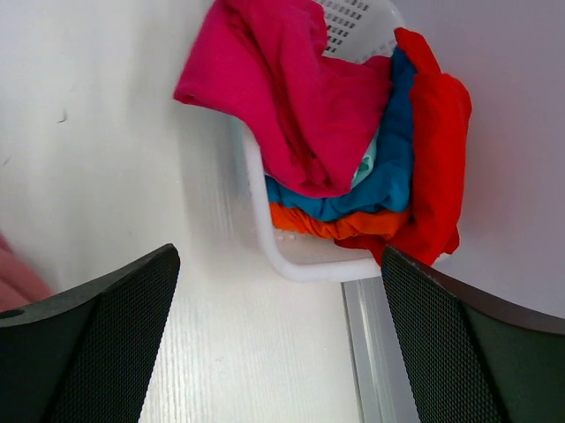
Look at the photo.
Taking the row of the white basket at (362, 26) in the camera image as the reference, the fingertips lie below it.
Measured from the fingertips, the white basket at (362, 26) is 42.7 cm away.
